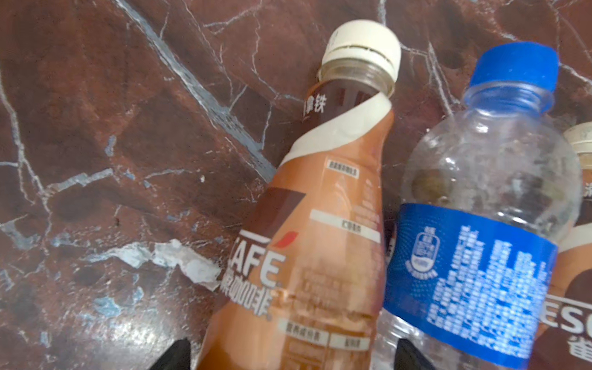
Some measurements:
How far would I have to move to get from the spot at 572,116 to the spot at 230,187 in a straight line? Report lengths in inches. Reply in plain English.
Measured point to point, the spot at 572,116 and the spot at 230,187 are 8.1 in apart.
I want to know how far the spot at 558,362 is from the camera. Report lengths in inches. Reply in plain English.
From where the picture was taken, the spot at 558,362 is about 4.5 in away.
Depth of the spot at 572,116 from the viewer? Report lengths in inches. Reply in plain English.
Seen from the camera, the spot at 572,116 lies at a depth of 6.9 in.
